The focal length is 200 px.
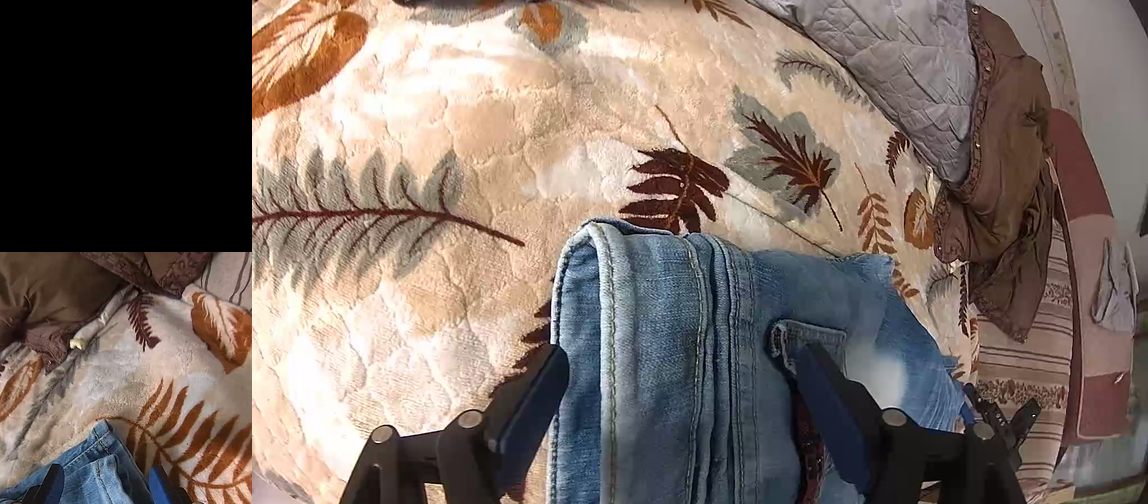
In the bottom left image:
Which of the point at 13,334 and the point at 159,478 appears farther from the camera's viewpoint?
the point at 13,334

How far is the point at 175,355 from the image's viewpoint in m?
0.198

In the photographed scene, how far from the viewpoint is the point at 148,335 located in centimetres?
25.3

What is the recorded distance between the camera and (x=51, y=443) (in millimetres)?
218

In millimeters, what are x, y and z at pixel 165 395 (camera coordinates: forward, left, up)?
(190, -38, -16)

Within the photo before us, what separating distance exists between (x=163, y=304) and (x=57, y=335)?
18.2 cm

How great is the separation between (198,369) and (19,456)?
225 millimetres

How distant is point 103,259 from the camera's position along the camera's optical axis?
267mm

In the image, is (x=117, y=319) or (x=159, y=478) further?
(x=117, y=319)

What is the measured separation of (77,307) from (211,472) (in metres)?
0.288

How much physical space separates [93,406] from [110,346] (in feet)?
0.341

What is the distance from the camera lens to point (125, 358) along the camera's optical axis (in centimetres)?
26.1

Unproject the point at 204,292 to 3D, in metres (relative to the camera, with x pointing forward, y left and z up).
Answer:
(0.259, -0.115, 0.128)

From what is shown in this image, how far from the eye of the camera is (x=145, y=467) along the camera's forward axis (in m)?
0.157

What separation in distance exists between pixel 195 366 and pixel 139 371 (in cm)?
7.7

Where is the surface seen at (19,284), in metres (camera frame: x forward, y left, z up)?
(0.265, 0.162, 0.160)

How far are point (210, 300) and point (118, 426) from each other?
198 mm

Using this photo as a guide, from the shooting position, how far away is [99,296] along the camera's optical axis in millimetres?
314

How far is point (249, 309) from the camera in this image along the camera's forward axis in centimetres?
19.5

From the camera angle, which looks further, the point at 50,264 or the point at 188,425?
the point at 50,264

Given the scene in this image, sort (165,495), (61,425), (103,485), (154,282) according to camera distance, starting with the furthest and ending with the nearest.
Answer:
1. (154,282)
2. (61,425)
3. (103,485)
4. (165,495)

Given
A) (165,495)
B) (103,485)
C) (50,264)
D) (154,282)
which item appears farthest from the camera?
(154,282)

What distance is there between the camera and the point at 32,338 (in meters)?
0.343
